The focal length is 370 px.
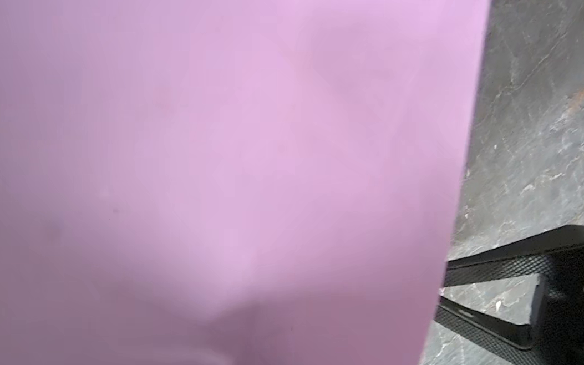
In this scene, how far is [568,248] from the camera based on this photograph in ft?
0.466

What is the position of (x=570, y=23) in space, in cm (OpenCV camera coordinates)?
(17.2, -9.0, 23.1)

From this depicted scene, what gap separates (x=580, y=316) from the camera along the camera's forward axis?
146mm

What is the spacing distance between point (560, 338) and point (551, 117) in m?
0.146

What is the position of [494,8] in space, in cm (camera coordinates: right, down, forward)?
(10.8, -8.5, 20.1)

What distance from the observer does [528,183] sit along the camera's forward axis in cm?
24.2

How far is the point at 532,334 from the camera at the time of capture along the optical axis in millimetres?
156

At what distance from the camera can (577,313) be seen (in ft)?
0.480

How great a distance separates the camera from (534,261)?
5.83 inches

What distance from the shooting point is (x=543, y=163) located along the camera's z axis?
244mm

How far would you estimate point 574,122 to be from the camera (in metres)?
0.251

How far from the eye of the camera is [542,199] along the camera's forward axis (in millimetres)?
252

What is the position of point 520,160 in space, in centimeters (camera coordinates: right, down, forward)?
(14.7, -1.3, 23.3)
